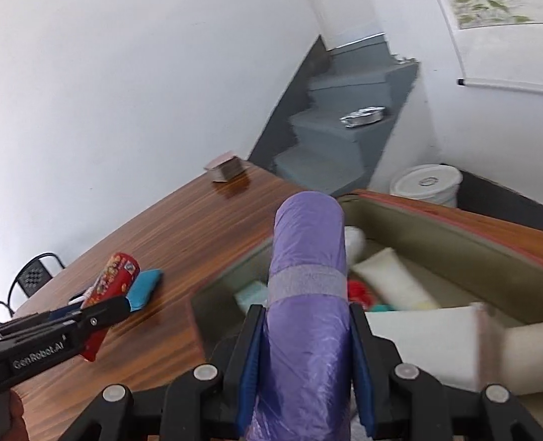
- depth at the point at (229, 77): 1.88 m
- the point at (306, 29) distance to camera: 1.87 m
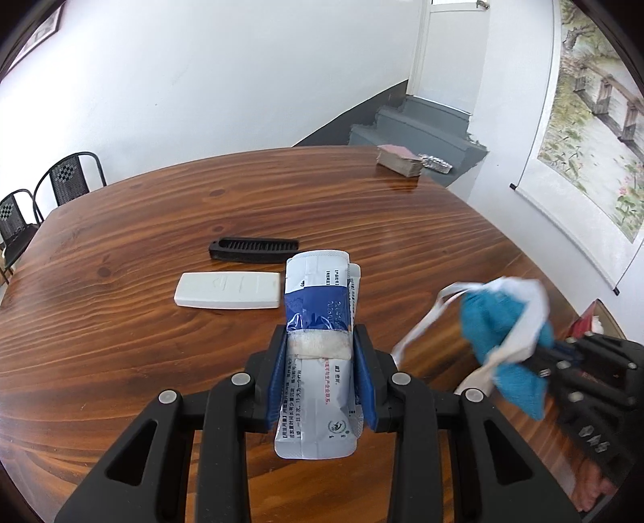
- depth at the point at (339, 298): 0.11 m
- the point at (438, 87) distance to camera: 1.29 m
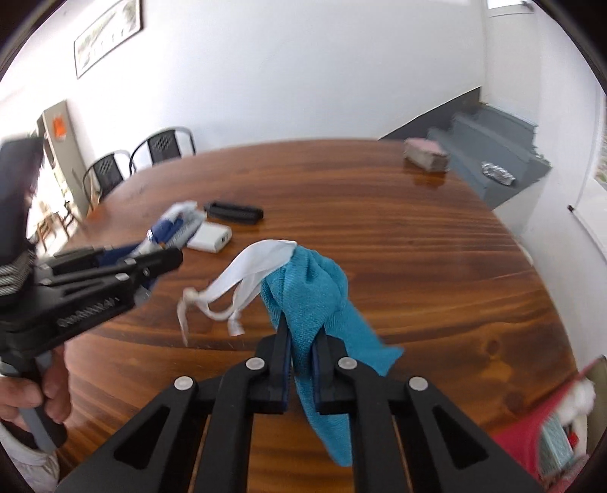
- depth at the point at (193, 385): 0.06 m
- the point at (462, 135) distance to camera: 1.22 m
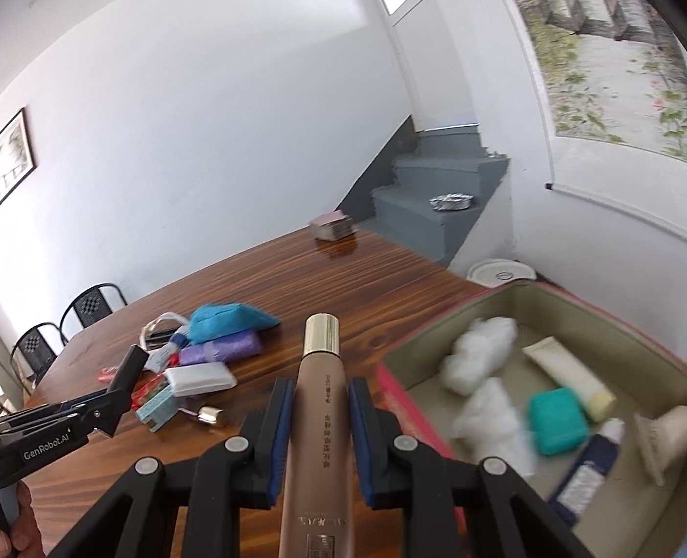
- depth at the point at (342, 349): 0.33 m
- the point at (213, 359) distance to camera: 0.34 m
